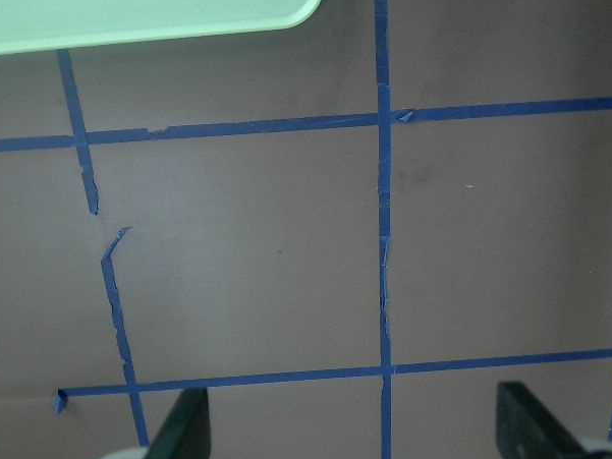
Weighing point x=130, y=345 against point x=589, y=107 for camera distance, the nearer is point x=589, y=107.
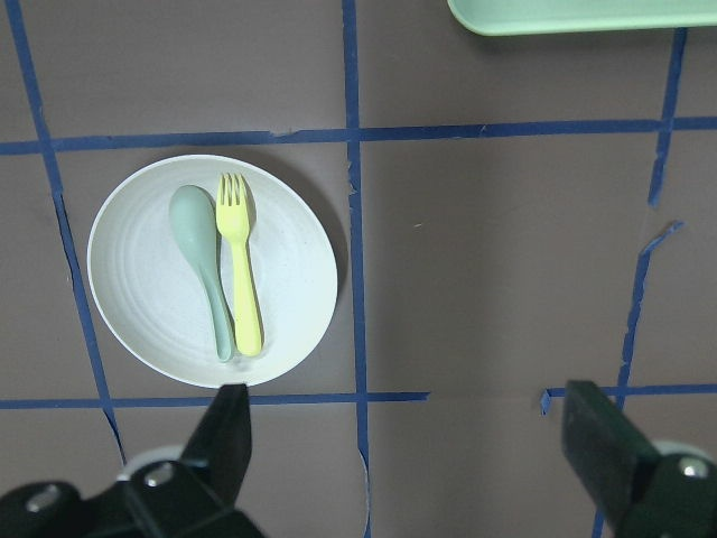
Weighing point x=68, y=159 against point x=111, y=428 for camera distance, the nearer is point x=68, y=159.
